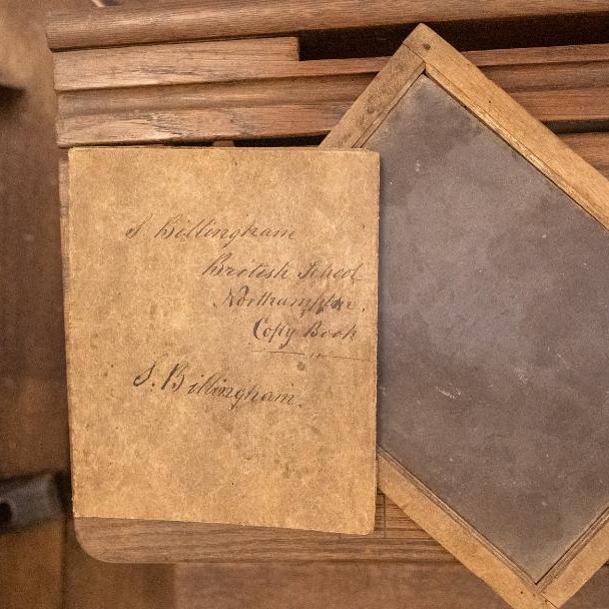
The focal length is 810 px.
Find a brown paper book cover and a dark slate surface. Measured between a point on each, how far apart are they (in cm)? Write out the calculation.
Brown paper book cover: pixel (222, 334), depth ≈ 43.5 cm
Dark slate surface: pixel (522, 338), depth ≈ 42.7 cm
Gap across the image ≈ 15.8 cm
Depth gap = 43.5 - 42.7 = 0.8 cm
Total distance = √(gap across the image² + depth gap²) = √(15.8² + 0.8²) = 15.8 cm
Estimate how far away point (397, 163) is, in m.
0.43
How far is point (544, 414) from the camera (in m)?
0.43
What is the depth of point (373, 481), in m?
0.43
